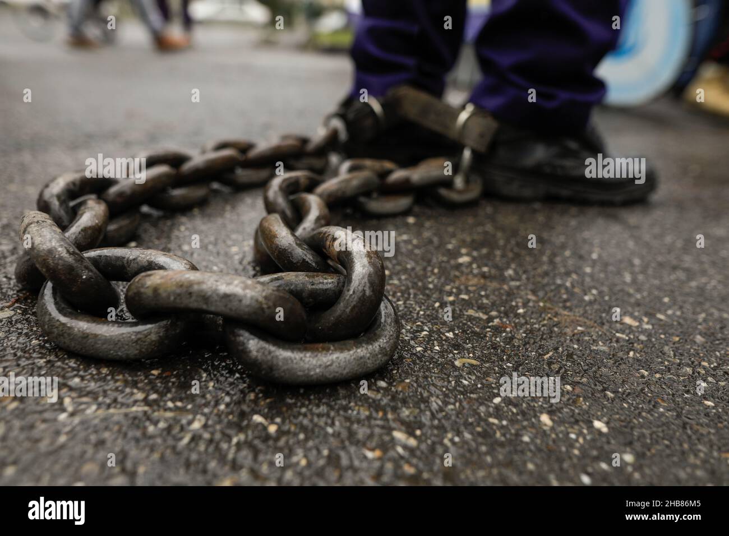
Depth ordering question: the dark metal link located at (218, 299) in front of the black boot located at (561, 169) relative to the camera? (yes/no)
Yes
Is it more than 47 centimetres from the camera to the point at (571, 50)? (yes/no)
Yes
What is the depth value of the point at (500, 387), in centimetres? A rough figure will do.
49 centimetres
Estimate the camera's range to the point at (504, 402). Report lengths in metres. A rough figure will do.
0.47 metres
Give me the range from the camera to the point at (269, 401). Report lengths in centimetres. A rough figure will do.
45 centimetres
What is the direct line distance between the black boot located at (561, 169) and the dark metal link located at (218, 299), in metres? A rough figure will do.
0.63 metres
